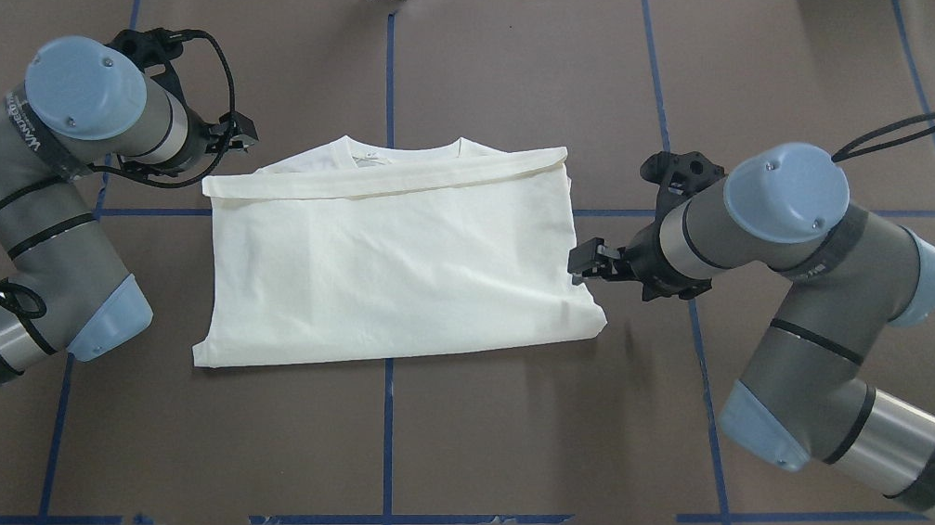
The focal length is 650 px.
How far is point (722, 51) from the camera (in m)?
0.999
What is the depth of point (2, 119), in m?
0.509
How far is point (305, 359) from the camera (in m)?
0.814
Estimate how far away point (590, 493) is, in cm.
76.7
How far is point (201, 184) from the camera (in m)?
0.897
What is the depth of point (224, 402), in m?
0.803
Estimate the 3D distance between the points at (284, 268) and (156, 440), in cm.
26.3
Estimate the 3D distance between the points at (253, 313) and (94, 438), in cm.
24.2
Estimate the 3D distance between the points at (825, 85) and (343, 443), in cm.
89.0
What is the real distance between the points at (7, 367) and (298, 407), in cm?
34.3
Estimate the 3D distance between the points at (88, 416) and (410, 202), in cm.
49.3
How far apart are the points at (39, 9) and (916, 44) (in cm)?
137.9
